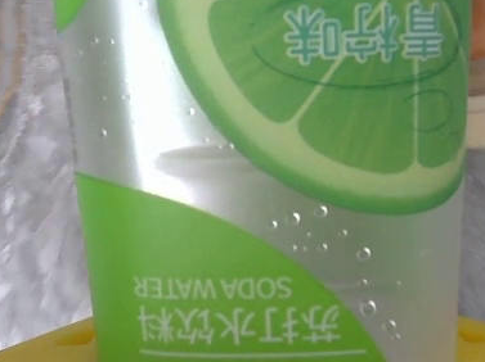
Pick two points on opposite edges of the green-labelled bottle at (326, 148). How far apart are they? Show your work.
Actual span ≈ 4.9 cm
Edges: (75, 148), (465, 148)
Span in pixels = 465 − 75 = 390 px
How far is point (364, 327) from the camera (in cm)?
6.0
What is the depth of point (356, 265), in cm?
5.9
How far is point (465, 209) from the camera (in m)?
0.19
